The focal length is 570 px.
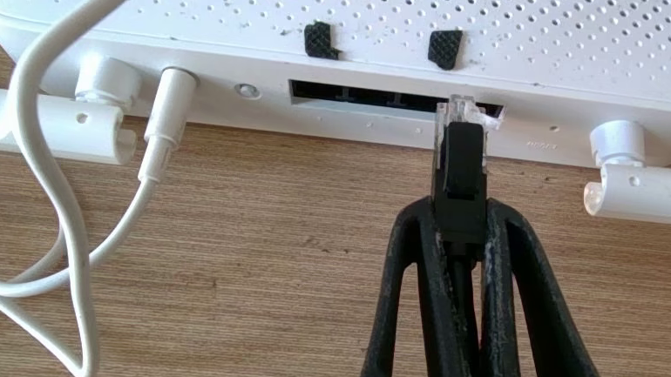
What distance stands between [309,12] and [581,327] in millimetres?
106

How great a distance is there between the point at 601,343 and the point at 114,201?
13.6 cm

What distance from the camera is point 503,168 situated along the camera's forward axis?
164mm

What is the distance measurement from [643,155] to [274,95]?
9.6cm

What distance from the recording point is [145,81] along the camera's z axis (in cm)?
15.5

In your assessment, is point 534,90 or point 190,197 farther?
point 190,197

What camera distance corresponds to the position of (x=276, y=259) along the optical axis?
153 millimetres

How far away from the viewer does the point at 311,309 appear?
0.146m

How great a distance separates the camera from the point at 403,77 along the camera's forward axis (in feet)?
0.449

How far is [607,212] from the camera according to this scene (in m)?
0.134

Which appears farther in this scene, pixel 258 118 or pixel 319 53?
pixel 258 118

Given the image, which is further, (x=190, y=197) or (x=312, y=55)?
(x=190, y=197)

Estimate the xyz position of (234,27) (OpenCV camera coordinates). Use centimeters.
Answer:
(-2.3, -3.7, 14.2)

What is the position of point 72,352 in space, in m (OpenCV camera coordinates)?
(-0.060, 0.038, 0.137)

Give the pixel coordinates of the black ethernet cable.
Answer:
(459, 174)

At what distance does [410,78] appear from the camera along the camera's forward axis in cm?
13.7

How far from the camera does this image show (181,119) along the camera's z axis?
0.476ft

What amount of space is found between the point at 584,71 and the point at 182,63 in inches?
3.83
